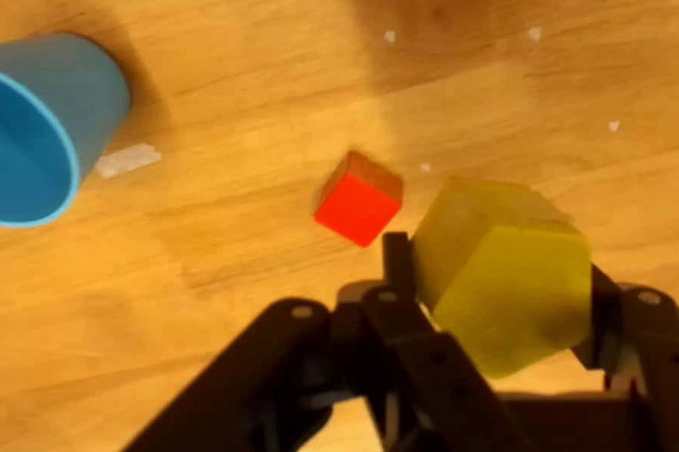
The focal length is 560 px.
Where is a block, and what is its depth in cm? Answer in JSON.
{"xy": [518, 291], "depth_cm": 13.1}
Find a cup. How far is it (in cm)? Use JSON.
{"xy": [61, 87], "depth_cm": 25.1}
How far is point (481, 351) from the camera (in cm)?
13.6
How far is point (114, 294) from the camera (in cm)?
39.3
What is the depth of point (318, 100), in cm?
30.7
